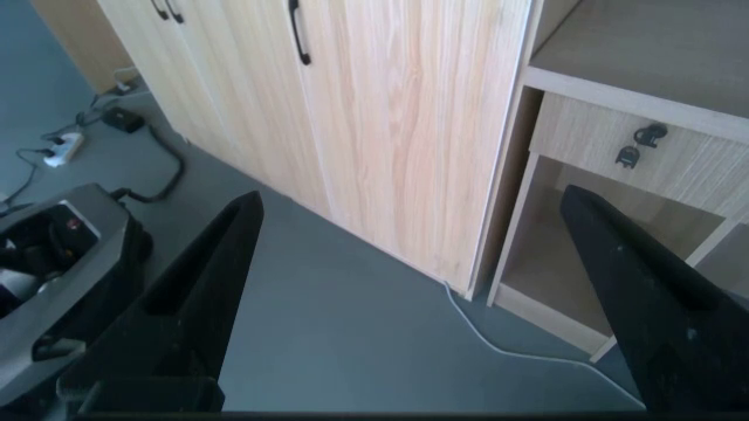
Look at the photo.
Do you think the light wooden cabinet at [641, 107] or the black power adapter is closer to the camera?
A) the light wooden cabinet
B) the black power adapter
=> A)
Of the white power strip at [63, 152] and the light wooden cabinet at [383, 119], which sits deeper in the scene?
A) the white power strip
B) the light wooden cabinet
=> A)
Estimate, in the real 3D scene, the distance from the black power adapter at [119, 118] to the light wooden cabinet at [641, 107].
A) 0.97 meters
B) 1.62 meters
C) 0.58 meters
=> B)
